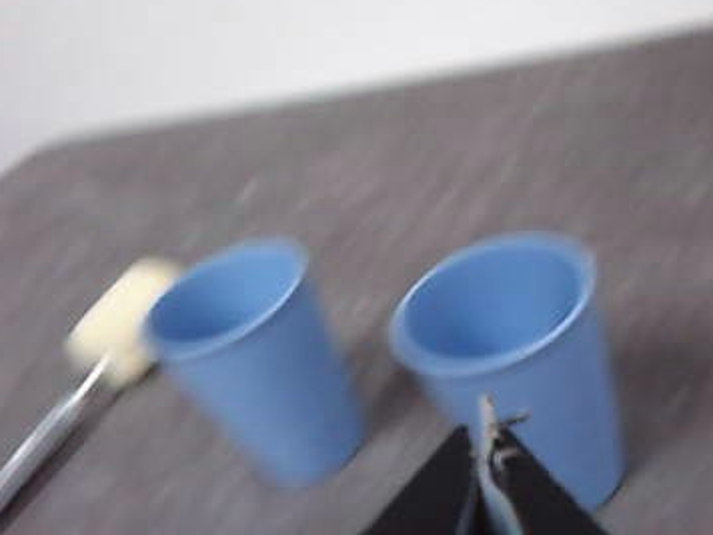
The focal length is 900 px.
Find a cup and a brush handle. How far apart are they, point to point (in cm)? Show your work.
Cup: at (239, 337), depth ≈ 39.6 cm
Brush handle: at (57, 423), depth ≈ 56.1 cm
Gap in the image plane ≈ 16.9 cm
Depth gap = 56.1 − 39.6 = 16.5 cm
Distance = √(gap in the image plane² + depth gap²) = √(16.9² + 16.5²) = 23.6 cm
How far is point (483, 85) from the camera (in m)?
0.80
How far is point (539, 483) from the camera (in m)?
0.11
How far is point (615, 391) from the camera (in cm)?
44.5
